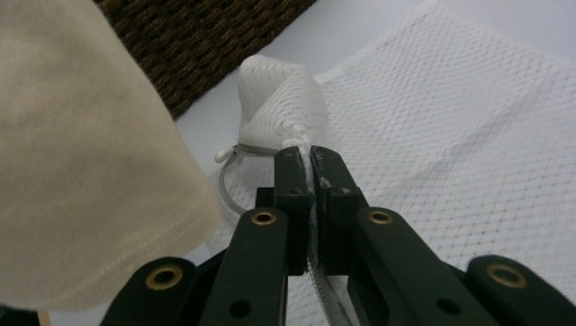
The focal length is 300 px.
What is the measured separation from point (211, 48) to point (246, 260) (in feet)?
0.936

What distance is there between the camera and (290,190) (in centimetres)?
8.0

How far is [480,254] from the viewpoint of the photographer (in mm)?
173

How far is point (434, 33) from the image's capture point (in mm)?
275

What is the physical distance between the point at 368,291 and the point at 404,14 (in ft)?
1.025

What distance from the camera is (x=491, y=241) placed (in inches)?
6.91

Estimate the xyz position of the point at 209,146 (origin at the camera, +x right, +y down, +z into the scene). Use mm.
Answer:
(-75, -16, 287)

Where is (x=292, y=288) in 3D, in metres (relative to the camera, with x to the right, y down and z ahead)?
(0.004, 0.082, 0.193)

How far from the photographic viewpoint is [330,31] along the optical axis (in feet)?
1.050

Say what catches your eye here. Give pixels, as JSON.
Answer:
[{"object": "cloth", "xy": [82, 169]}, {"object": "mesh bag", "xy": [435, 122]}, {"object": "metal ring", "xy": [231, 186]}]

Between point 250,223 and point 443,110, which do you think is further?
point 443,110

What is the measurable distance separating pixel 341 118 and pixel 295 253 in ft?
0.632

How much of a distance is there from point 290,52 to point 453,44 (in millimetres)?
158

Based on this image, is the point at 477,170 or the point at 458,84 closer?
the point at 477,170

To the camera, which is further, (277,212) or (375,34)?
(375,34)

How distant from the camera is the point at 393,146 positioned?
228 millimetres

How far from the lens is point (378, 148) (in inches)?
9.07

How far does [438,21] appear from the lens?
0.281m
